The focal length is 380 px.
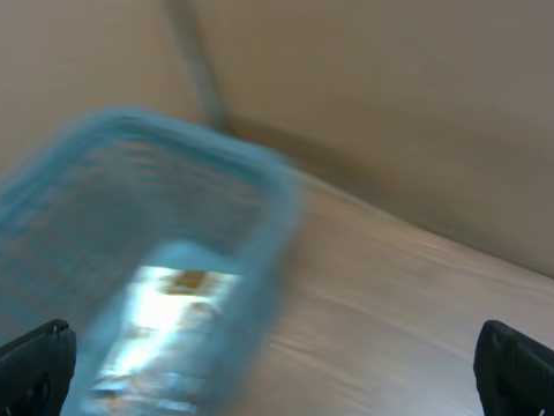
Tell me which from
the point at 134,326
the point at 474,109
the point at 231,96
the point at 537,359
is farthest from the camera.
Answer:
the point at 231,96

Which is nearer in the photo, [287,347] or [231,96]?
[287,347]

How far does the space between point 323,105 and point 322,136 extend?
0.064m

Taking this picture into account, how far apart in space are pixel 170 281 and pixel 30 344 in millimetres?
502

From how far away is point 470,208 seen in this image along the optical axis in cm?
52.7

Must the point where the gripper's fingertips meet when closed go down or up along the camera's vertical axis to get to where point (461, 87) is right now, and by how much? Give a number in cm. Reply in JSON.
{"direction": "up", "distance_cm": 16.4}

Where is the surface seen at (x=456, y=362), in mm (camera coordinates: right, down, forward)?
(232, 200, 486)

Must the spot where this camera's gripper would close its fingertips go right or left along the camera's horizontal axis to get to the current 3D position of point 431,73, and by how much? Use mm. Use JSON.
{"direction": "right", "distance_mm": 171}

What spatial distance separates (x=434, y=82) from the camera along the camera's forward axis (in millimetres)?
418

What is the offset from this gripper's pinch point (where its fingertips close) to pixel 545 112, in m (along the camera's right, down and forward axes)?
(0.270, -0.129, 0.280)

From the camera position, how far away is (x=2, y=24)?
0.442 m

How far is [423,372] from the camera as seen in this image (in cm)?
48.5

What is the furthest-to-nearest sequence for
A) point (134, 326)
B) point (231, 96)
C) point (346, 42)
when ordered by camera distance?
point (231, 96), point (134, 326), point (346, 42)

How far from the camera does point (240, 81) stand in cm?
61.0

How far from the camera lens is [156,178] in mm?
500

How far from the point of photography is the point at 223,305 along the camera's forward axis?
0.337 m

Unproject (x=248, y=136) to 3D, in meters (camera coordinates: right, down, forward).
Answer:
(-0.054, -0.135, 0.713)

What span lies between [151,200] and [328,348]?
0.323 metres

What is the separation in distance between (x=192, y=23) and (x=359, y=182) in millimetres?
364

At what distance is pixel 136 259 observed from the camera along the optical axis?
58.5 centimetres

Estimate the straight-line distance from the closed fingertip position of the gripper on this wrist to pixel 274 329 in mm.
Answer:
468

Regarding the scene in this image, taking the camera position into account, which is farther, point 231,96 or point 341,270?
point 231,96

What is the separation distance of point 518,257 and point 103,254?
1.968ft

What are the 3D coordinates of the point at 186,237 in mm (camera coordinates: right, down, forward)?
(-143, 46, 586)

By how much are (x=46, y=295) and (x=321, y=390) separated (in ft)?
1.233

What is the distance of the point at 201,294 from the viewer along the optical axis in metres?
0.546

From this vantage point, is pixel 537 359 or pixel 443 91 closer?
pixel 537 359
